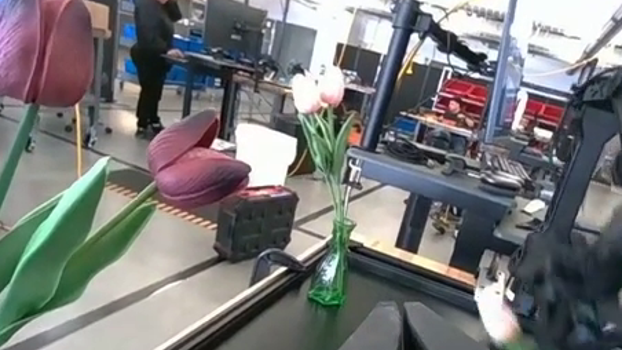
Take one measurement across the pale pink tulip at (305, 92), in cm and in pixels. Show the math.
True size ≈ 4.4 cm
Edges: (302, 75), (310, 113)
Size in the image = √((310 − 302)² + (113 − 75)²) = 39 px
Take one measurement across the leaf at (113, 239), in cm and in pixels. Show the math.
True size ≈ 6.0 cm
Edges: (52, 297), (151, 204)
Size in the image = √((151 − 52)² + (297 − 204)²) = 136 px
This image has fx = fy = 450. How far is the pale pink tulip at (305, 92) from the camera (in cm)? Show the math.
Depth = focal length × true size / size in the image = 450 × 4.4 / 39 = 50.8 cm
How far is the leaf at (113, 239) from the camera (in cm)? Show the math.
Depth = focal length × true size / size in the image = 450 × 6.0 / 136 = 19.9 cm
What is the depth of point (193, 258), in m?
2.487
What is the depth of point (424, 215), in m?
2.479
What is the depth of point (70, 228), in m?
0.179
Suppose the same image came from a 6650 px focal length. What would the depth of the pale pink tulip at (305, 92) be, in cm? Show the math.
Depth = focal length × true size / size in the image = 6650 × 4.4 / 39 = 750.3 cm
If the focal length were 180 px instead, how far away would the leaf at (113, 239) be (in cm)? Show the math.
Depth = focal length × true size / size in the image = 180 × 6.0 / 136 = 7.9 cm
